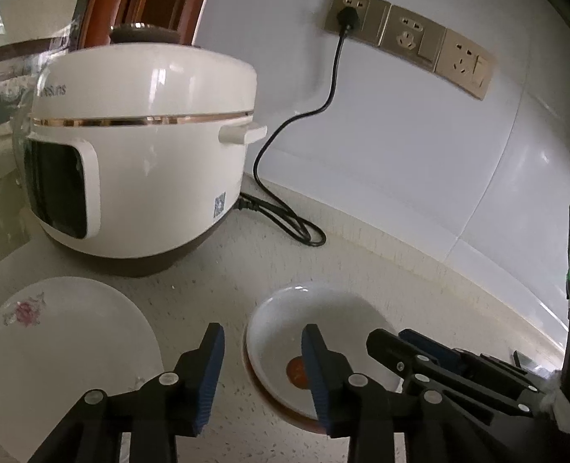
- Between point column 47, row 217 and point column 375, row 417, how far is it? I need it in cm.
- Best guess: 24.4 centimetres.
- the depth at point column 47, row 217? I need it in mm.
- 142 millimetres from the camera.
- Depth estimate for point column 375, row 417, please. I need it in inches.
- I'd say 2.1 inches.
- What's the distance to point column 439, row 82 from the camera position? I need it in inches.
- The camera is 10.3 inches from point column 439, row 82.
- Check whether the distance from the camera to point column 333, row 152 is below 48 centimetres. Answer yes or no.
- Yes.
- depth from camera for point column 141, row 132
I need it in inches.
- Around 5.5 inches.
